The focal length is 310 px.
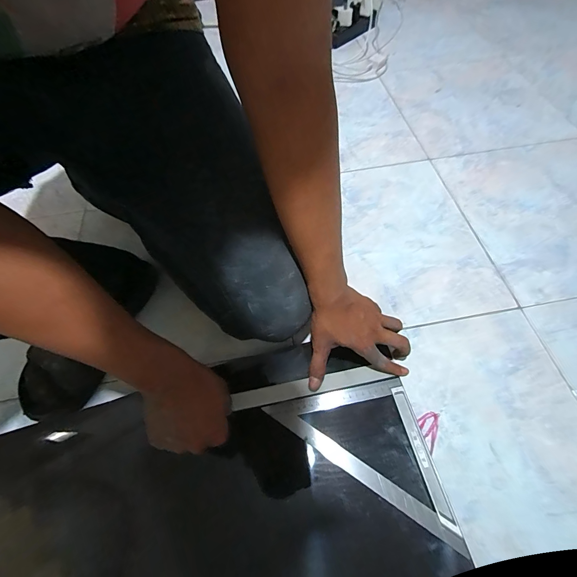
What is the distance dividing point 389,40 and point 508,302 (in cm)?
106.2

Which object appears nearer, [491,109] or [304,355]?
[304,355]

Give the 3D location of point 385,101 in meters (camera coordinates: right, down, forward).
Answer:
(0.274, -0.527, 0.877)

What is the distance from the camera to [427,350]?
1.661 feet

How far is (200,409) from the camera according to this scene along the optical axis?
33.6cm

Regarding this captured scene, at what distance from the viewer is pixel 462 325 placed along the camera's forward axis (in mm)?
518

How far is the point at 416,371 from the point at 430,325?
0.088m

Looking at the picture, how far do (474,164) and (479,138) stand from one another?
10.6 centimetres

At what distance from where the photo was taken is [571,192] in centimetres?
66.2

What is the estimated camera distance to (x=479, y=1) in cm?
121.0

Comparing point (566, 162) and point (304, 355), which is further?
point (566, 162)

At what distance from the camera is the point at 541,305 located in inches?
21.43

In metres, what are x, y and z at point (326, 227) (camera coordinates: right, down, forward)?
(0.043, -0.070, 0.355)

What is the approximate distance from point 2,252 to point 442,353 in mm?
554

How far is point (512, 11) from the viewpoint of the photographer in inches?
46.61

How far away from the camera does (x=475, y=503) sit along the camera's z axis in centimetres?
40.3

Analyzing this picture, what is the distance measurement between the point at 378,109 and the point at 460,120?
0.212 meters

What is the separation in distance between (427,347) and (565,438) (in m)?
0.206

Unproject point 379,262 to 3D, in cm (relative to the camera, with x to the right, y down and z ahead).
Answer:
(17.6, -5.1, 60.2)

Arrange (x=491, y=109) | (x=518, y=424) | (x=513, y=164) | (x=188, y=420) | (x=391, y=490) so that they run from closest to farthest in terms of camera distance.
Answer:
(x=188, y=420) < (x=391, y=490) < (x=518, y=424) < (x=513, y=164) < (x=491, y=109)

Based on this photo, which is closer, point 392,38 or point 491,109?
point 491,109

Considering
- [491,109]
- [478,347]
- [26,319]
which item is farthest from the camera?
[491,109]

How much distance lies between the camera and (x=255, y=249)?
14.94 inches
